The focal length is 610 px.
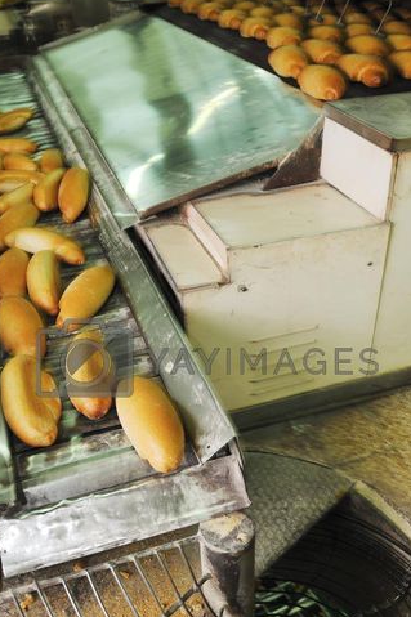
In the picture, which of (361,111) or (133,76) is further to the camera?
(133,76)

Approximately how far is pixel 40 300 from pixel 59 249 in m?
0.26

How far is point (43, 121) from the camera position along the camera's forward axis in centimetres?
287

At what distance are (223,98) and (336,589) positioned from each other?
178 cm

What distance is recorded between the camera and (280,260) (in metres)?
1.69

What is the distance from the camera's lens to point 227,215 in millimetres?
1792

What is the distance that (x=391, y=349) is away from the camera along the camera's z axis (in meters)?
2.06

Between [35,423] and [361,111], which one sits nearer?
[35,423]

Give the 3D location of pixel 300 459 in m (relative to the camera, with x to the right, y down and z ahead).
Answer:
(0.29, 0.46, 1.84)

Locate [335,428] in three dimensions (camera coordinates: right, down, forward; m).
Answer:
(0.43, 0.40, 2.00)

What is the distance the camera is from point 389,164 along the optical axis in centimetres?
168

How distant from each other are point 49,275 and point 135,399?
1.85ft

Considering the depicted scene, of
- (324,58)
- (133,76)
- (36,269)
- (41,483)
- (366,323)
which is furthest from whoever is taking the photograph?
(133,76)

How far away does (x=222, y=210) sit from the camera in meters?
1.83

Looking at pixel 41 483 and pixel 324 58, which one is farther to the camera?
pixel 324 58

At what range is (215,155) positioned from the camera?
6.45ft

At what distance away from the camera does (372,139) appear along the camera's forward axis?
1710 mm

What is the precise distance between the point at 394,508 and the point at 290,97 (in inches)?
56.1

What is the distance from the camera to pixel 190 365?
121 centimetres

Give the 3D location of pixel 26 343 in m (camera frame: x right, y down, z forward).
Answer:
(-0.39, 0.08, 1.32)

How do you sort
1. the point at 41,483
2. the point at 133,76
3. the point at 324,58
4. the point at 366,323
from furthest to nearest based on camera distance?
1. the point at 133,76
2. the point at 324,58
3. the point at 366,323
4. the point at 41,483

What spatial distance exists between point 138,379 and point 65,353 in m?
0.24

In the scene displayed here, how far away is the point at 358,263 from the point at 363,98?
55cm
